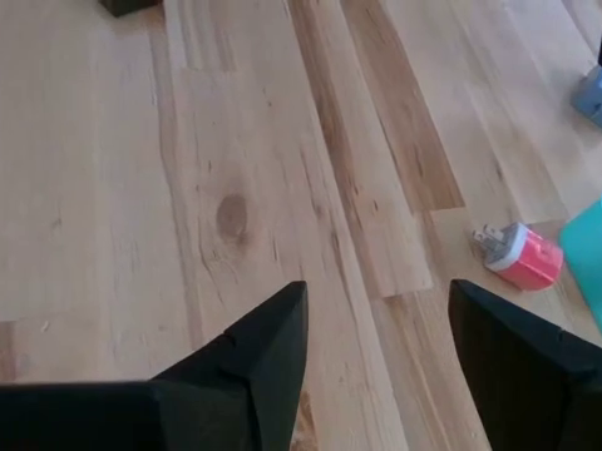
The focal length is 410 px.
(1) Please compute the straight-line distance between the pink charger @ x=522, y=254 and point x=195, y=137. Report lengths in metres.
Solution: Straight line: 0.205 metres.
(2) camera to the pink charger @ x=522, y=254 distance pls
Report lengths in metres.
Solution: Somewhere near 0.224 metres.
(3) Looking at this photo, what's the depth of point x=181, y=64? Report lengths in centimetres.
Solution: It's roughly 26.8 centimetres from the lens.
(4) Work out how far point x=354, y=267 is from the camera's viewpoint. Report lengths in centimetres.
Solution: I'd say 23.2 centimetres.
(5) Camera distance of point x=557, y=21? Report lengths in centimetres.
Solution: Estimated at 38.8 centimetres.
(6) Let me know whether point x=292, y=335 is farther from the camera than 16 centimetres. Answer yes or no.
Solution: no
